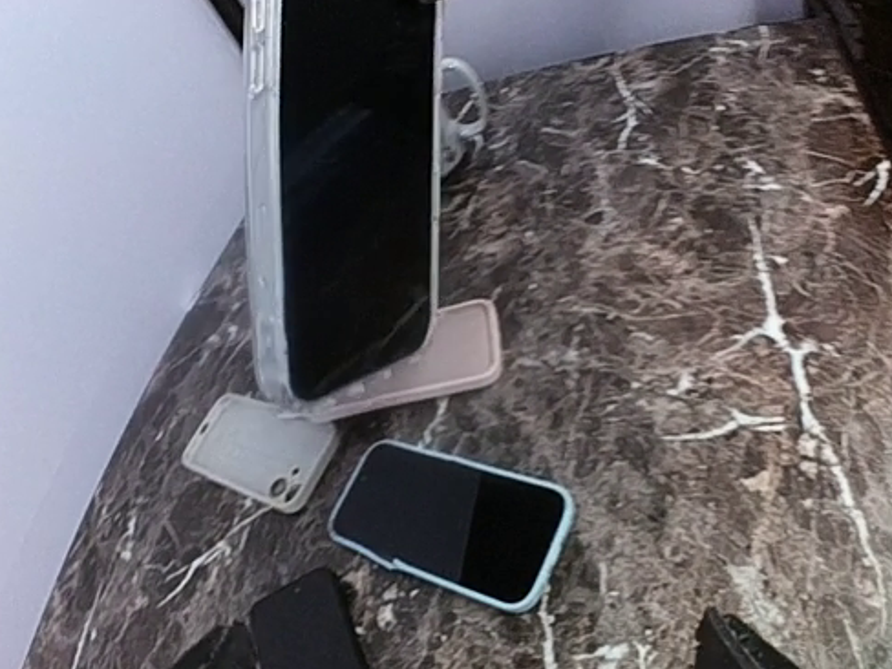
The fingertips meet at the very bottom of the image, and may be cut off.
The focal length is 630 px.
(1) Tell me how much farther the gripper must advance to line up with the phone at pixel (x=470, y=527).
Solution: Approximately 20.6 centimeters
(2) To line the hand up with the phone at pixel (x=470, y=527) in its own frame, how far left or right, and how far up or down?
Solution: 0.1 centimeters right, 15.6 centimeters down
